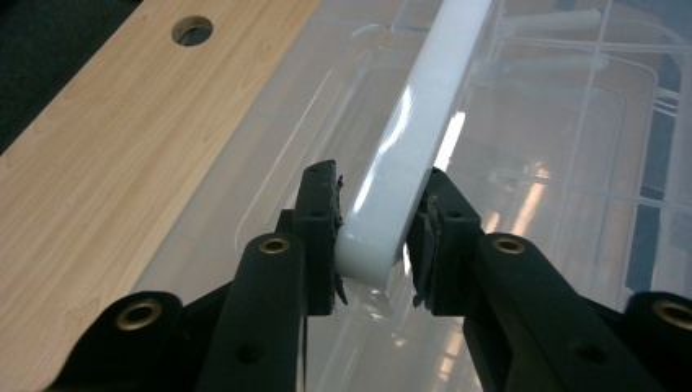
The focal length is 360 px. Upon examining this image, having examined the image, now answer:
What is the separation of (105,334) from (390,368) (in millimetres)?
268

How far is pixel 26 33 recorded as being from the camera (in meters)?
1.261

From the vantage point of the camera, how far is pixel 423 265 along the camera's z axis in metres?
0.090

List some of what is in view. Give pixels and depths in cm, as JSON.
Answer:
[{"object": "long white plastic handle", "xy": [425, 123], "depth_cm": 10.1}]

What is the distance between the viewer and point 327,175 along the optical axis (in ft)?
0.371

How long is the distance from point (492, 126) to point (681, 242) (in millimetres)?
198

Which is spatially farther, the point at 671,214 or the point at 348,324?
the point at 671,214

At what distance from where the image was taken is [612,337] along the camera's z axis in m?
0.053

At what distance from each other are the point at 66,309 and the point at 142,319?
0.328m

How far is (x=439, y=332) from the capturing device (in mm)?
295

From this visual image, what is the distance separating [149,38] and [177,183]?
0.200 m

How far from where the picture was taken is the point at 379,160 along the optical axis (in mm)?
98

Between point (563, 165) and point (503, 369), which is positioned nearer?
point (503, 369)

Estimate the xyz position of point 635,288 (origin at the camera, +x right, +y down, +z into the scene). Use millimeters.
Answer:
(253, 80, 307)

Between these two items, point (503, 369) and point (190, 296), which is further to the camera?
point (190, 296)

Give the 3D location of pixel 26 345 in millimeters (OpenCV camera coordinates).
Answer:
(-266, 124, 294)

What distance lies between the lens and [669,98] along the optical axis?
379 mm

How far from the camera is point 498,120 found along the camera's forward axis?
37.2 centimetres
